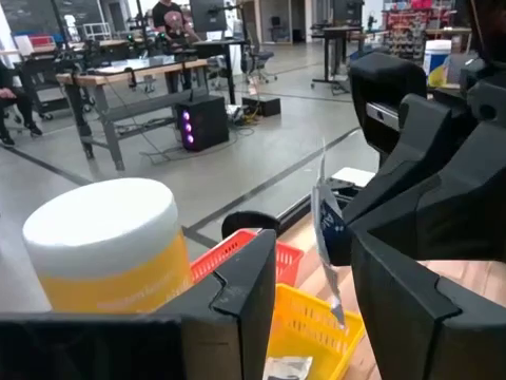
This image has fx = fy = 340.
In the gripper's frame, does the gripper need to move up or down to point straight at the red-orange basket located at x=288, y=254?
Down.
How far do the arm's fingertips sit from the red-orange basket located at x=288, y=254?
Around 14.5 in.
